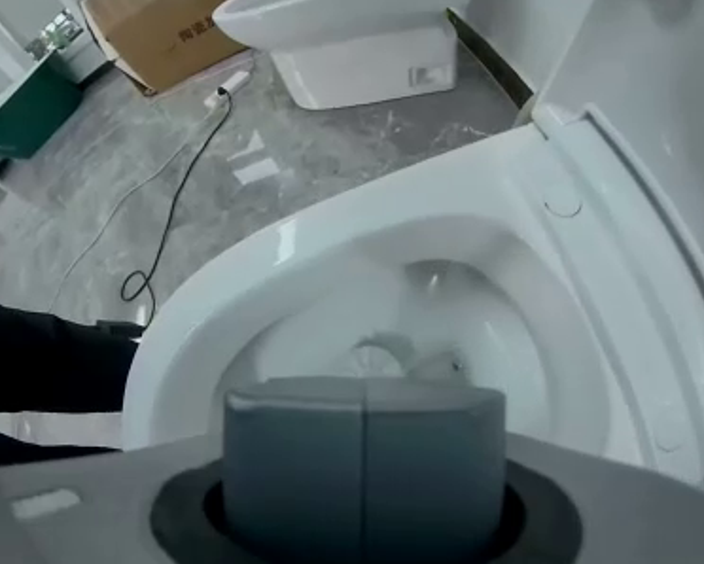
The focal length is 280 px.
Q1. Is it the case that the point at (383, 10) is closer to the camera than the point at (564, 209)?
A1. no

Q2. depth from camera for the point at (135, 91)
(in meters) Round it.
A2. 1.39

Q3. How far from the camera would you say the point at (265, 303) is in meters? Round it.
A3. 0.26

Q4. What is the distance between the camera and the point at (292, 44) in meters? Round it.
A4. 0.68

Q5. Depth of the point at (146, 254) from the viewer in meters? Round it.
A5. 0.85

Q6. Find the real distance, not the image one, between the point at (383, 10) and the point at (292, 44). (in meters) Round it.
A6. 0.28

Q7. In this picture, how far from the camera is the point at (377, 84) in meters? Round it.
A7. 0.82

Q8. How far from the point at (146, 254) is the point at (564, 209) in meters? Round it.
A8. 1.09

